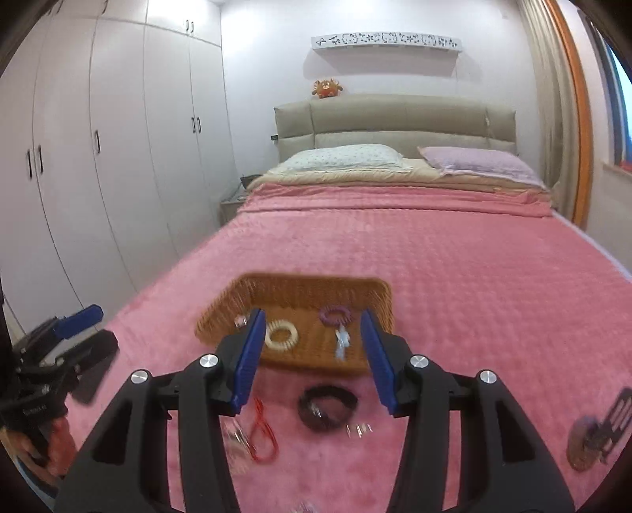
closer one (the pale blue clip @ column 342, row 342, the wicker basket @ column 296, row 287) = The pale blue clip
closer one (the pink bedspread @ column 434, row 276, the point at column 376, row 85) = The pink bedspread @ column 434, row 276
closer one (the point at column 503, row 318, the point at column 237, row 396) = The point at column 237, row 396
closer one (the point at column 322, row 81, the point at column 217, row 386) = The point at column 217, row 386
